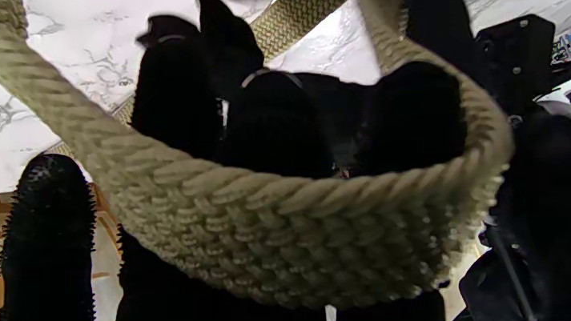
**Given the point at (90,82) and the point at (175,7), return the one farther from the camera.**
The point at (90,82)

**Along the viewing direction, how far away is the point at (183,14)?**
28.0 cm

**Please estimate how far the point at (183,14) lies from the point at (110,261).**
64.0 cm

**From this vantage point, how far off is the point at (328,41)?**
41.0 cm

